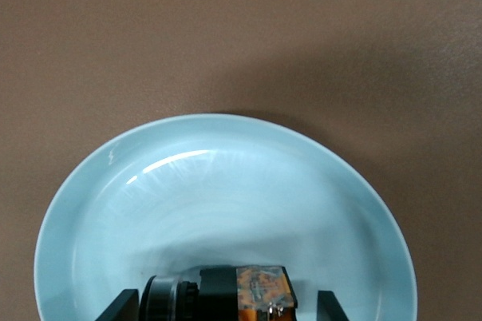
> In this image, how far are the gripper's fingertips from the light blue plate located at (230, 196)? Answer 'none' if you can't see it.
6.2 cm
